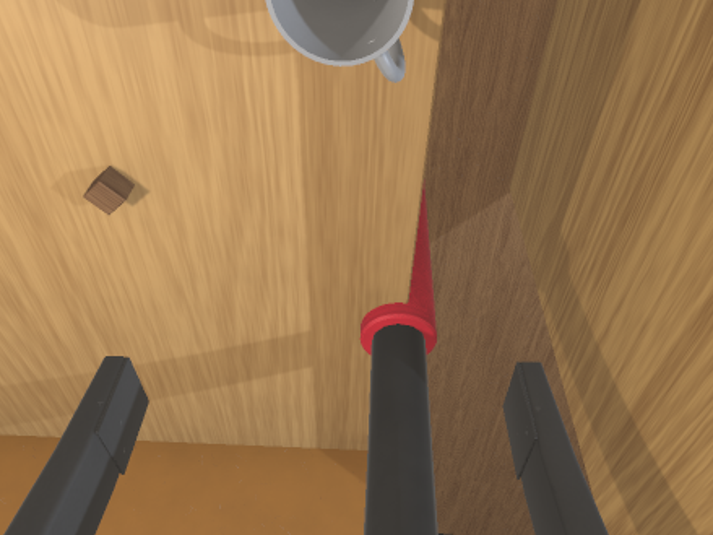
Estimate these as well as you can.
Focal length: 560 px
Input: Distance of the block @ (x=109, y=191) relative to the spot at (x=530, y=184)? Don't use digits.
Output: ninety-six centimetres
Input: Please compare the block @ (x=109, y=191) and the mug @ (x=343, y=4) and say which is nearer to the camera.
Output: the mug
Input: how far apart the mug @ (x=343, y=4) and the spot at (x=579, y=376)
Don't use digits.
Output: seventy-four centimetres
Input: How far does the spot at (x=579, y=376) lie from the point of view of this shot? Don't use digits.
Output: ninety-one centimetres
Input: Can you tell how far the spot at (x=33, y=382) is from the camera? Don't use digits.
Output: seventy-seven centimetres
